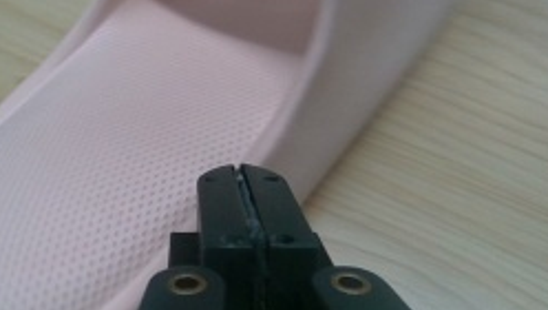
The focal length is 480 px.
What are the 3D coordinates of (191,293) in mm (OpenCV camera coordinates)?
(-12, 19, 66)

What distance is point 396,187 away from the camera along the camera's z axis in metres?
0.142

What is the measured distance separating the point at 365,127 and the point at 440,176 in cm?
2.6

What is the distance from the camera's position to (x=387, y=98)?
0.529 ft

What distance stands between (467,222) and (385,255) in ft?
0.077

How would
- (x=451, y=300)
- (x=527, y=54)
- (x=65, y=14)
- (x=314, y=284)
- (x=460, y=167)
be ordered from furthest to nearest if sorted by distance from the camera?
(x=65, y=14), (x=527, y=54), (x=460, y=167), (x=451, y=300), (x=314, y=284)

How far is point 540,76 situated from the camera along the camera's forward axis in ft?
0.534

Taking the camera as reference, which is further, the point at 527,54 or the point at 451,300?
the point at 527,54

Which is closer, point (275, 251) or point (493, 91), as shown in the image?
point (275, 251)

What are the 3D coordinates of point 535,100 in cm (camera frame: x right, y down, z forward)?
(7.7, -1.6, 15.7)

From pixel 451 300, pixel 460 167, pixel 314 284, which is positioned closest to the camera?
pixel 314 284

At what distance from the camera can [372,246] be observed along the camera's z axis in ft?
0.431

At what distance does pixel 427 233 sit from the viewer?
13.3 centimetres

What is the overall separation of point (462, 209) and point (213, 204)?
0.078 m

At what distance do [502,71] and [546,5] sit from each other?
3.7cm

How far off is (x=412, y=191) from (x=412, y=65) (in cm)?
5.0

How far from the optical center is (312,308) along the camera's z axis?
0.070 metres

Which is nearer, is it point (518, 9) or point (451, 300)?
point (451, 300)

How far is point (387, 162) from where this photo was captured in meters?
0.147

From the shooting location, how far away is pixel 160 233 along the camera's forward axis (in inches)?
4.47

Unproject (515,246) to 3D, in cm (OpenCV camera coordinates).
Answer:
(5.9, 2.3, 12.9)

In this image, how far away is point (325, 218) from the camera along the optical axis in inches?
5.40

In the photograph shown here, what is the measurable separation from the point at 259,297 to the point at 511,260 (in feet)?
0.260
